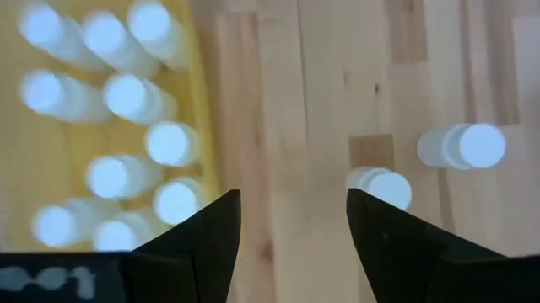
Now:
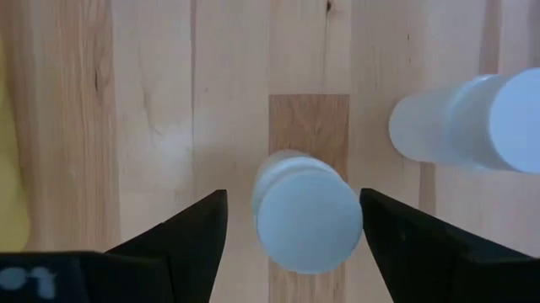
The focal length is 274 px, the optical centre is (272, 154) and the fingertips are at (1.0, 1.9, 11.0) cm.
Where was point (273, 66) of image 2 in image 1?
[349, 121]
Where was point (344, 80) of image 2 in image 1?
[389, 126]
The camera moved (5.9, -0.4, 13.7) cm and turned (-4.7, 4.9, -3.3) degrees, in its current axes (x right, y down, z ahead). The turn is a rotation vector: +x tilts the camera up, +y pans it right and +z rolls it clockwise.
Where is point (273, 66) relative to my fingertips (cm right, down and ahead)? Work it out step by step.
Match in image 1: (349, 121)
Lens distortion: small
Corrected for the turn = (349, 121) rotated by (4.7, -4.9, 3.3) degrees = (327, 103)
Disparity in x = 327 − 273 = 54 px
Pixels from centre = 327 − 272 = 55 px
Depth = (focal length × move right − pixels from centre × move ahead) / disparity = (274 × 5.9 − 55 × 13.7) / 54 = (1616.6 − 753.5) / 54 = 863.1 / 54 = 16.0 cm
Right of the camera = (x − centre x) × depth / focal length = (273 − 272) × 16.0 / 274 = 0.1 cm
Down from the camera = (y − centre y) × depth / focal length = (66 − 154) × 16.0 / 274 = -5.1 cm
From the fingertips = (right, down, depth) − fingertips = (0.1, -5.1, 16.0) − (1.0, 1.9, 11.0) = (-0.9, -7.0, 5.0) cm
Between the fingers? no
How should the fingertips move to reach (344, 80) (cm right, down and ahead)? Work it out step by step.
Match in image 1: (389, 126)
Lens distortion: small
Corrected for the turn = (389, 126) rotated by (4.7, -4.9, 3.3) degrees = (365, 110)
Disparity in y = 110 − 80 = 30 px
Pixels from centre = 110 − 154 = -44 px
Depth = (focal length × move down − pixels from centre × move ahead) / disparity = (274 × (-0.4) − (-44) × 13.7) / 30 = (-109.6 − (-602.8)) / 30 = 493.2 / 30 = 16.4 cm
Right of the camera = (x − centre x) × depth / focal length = (344 − 272) × 16.4 / 274 = 4.3 cm
Down from the camera = (y − centre y) × depth / focal length = (80 − 154) × 16.4 / 274 = -4.4 cm
From the fingertips = (right, down, depth) − fingertips = (4.3, -4.4, 16.4) − (1.0, 1.9, 11.0) = (3.3, -6.3, 5.4) cm
Between the fingers? no
